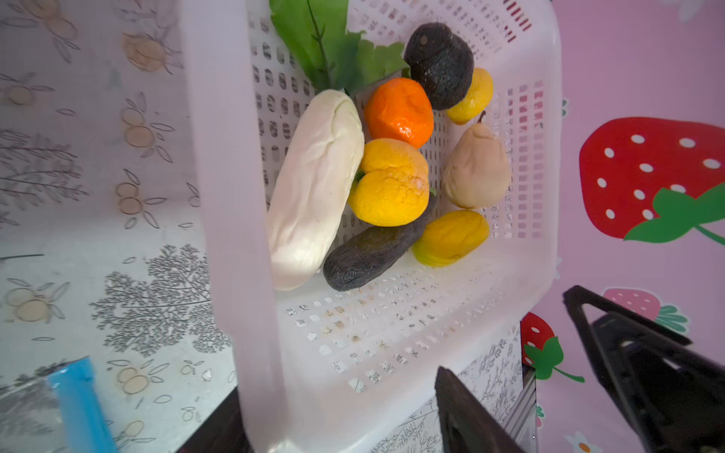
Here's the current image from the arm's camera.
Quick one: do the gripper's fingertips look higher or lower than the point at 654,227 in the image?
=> Lower.
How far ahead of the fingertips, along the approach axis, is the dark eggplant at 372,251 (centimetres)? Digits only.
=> 11.1
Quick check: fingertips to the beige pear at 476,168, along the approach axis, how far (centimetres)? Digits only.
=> 21.3
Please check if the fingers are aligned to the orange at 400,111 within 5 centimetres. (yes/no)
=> No.
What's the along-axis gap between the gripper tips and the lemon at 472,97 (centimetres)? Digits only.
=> 22.8
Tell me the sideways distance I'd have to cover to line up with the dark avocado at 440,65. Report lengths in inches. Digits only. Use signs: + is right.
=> 3.1
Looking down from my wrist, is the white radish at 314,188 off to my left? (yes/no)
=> Yes.
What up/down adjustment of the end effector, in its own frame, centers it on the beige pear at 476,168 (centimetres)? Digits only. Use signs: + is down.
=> -2.8
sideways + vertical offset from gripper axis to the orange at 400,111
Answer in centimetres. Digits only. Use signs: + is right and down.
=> 4.1, -8.2
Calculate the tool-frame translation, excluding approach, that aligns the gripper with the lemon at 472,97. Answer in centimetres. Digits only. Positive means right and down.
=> 12.7, -9.2
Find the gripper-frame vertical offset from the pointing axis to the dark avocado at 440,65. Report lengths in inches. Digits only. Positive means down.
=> -4.5
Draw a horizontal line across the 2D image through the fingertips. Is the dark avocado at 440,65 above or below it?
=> Above.
